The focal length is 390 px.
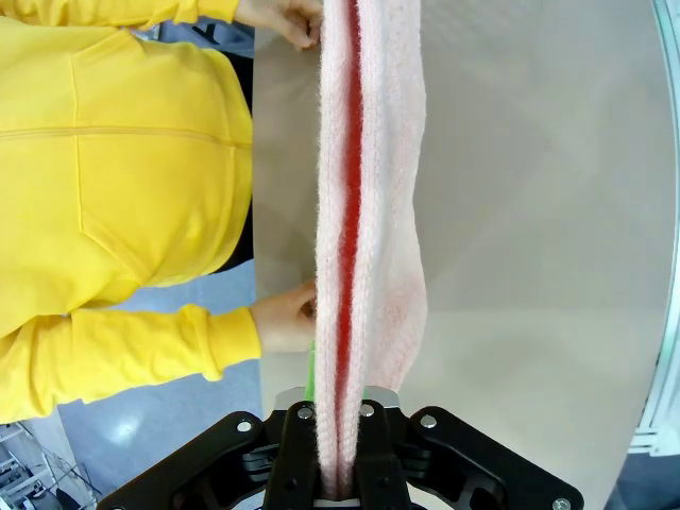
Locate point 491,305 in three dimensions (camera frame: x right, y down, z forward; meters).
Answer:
(0.194, 0.057, 0.465)

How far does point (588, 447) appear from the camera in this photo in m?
0.439

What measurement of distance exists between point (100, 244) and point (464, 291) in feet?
1.466

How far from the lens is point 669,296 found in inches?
14.83

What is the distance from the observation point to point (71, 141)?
33.7 cm

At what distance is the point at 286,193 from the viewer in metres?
0.534

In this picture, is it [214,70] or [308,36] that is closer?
[308,36]

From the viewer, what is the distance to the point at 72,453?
8.472ft

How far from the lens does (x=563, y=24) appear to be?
1.221 ft

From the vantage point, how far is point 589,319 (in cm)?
42.2

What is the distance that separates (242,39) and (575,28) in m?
1.279

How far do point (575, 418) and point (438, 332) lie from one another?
0.245 meters

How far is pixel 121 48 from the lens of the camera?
37.5 cm

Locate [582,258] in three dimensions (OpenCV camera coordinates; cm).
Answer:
(30.4, -0.3, 41.6)

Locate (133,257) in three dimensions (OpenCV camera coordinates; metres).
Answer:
(-0.253, -0.004, 0.428)

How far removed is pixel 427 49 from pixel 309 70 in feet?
0.544

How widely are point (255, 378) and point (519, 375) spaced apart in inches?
56.70

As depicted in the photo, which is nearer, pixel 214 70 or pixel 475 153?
pixel 475 153

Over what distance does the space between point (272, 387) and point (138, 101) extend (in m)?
0.464

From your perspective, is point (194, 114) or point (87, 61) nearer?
point (87, 61)

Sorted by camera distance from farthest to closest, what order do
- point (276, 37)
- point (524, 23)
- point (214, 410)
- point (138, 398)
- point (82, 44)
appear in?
point (138, 398) > point (214, 410) > point (276, 37) > point (524, 23) > point (82, 44)

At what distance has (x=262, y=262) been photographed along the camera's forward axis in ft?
1.851

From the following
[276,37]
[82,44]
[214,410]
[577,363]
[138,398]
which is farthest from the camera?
[138,398]
